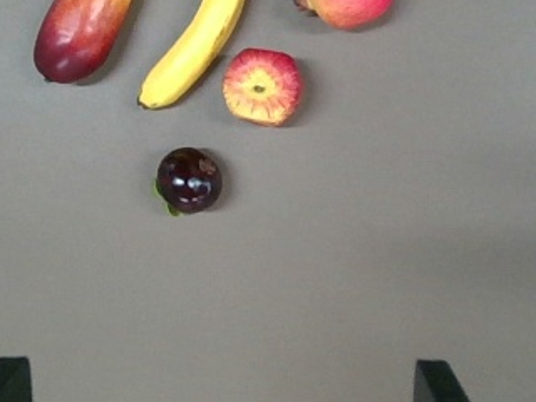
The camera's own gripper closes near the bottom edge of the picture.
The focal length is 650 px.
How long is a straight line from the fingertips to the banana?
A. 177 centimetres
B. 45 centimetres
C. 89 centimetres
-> B
